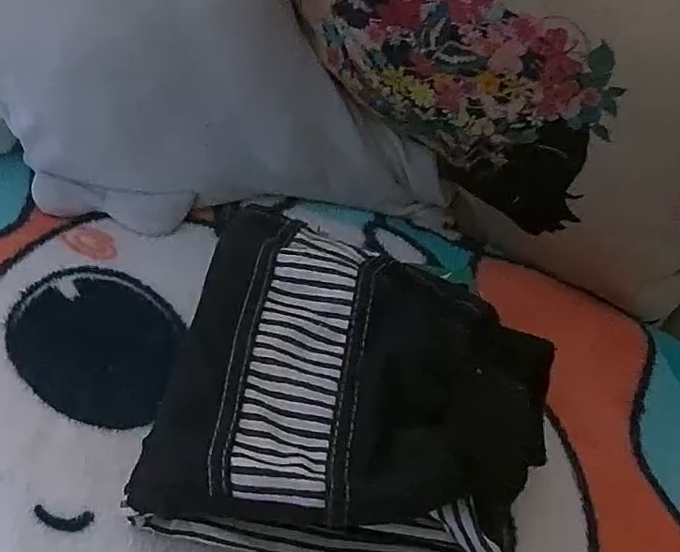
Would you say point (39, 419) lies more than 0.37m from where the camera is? Nope.
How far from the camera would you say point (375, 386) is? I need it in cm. 19.8cm.
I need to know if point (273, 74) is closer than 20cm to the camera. Nope.
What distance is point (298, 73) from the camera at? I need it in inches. 11.9in.
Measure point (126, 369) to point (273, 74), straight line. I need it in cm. 16.8cm.
